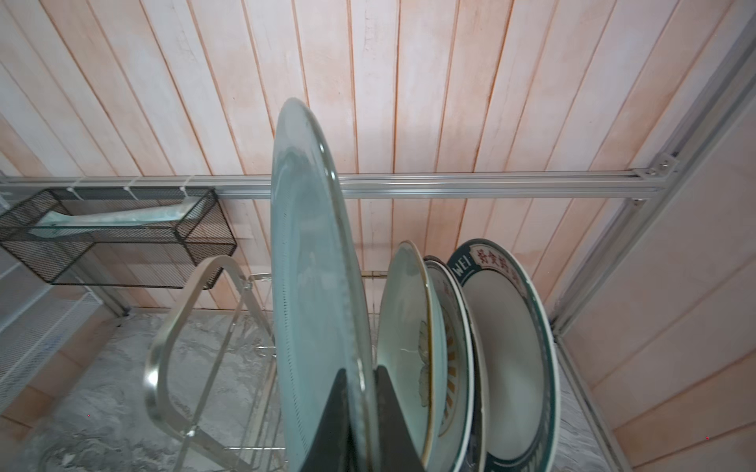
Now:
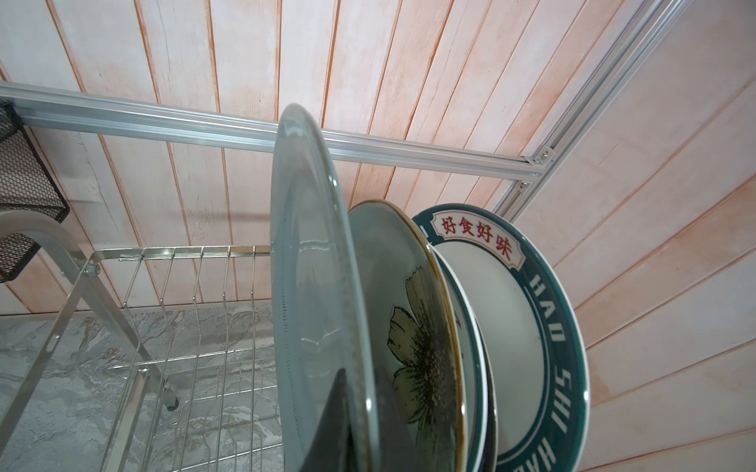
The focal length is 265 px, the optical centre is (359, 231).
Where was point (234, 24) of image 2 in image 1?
[325, 114]
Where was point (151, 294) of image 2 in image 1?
hidden
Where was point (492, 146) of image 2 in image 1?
[584, 163]
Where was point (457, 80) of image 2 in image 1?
[522, 110]
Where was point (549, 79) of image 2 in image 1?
[650, 82]
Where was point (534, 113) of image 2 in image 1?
[638, 120]
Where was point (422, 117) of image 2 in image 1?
[488, 148]
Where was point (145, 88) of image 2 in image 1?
hidden
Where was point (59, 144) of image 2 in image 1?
[233, 205]
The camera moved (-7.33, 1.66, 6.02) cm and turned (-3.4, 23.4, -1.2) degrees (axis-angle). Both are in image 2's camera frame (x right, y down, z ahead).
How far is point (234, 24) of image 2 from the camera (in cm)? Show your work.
In image 1: (325, 114)
Lens distortion: small, but non-square pixels can throw off triangulation
Estimated depth ~ 30.3 cm
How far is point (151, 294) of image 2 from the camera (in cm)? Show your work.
In image 1: hidden, so can't triangulate
Estimated depth ~ 52.8 cm
